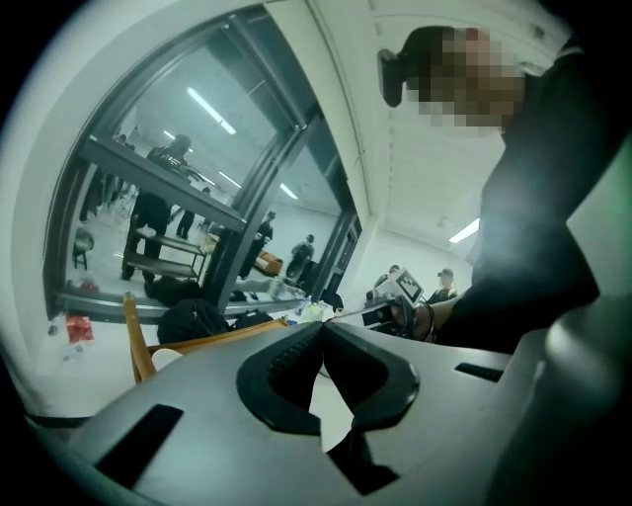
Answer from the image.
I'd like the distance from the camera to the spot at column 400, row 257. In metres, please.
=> 3.63m
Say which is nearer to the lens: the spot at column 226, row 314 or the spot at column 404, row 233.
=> the spot at column 226, row 314
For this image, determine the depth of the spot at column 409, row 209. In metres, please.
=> 2.87m
